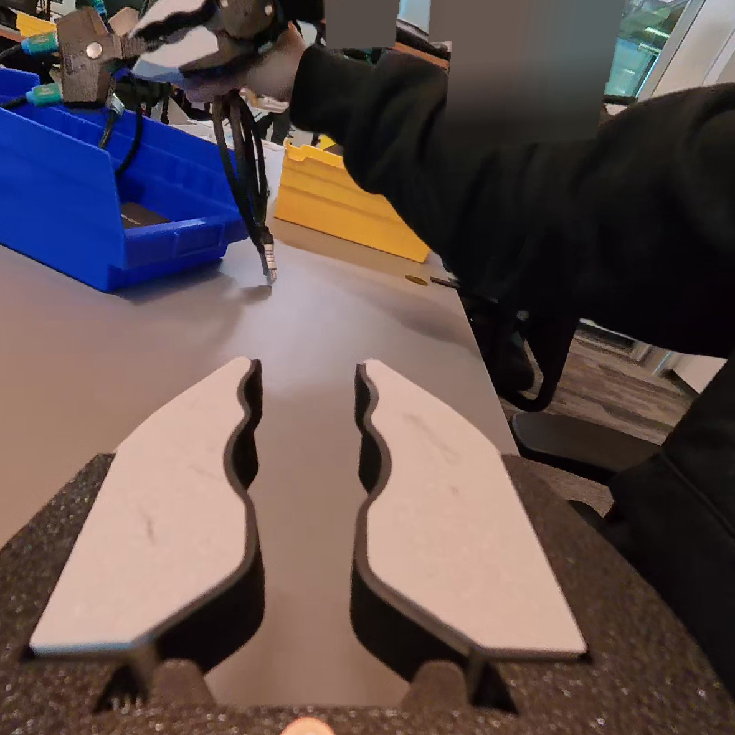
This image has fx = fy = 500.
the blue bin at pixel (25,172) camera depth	365 mm
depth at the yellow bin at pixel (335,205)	823 mm
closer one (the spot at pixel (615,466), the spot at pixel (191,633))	the spot at pixel (191,633)
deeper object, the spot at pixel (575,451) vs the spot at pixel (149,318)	the spot at pixel (575,451)
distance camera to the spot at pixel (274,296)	499 mm
